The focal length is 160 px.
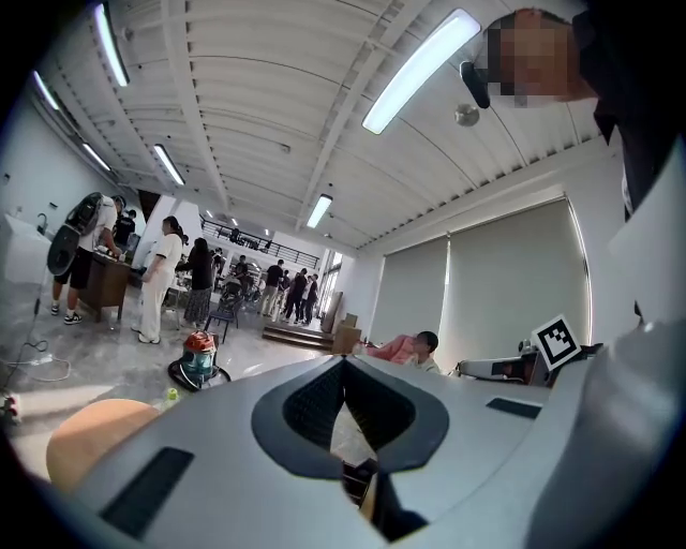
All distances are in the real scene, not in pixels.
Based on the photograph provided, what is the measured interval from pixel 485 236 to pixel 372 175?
5.797 ft

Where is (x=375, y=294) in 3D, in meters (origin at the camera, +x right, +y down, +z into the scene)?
(0.791, 0.414, 3.670)

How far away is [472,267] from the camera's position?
6.064ft

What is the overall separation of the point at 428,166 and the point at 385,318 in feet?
8.889

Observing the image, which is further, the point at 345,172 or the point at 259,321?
the point at 259,321

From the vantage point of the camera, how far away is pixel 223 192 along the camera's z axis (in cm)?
287.7

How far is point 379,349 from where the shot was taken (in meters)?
2.271

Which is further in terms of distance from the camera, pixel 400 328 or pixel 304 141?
pixel 400 328

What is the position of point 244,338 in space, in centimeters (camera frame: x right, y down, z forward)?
(-185.2, 119.3, 275.2)

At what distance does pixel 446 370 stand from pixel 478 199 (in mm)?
2269

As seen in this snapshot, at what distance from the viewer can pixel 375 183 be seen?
7.134 ft

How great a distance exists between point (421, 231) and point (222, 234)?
5583mm

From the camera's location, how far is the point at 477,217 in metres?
1.768

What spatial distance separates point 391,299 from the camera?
319.1cm

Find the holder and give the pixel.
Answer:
[359, 477]

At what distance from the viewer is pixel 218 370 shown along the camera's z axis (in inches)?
52.38

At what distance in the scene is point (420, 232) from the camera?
2.740 meters

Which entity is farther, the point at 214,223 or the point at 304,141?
the point at 214,223
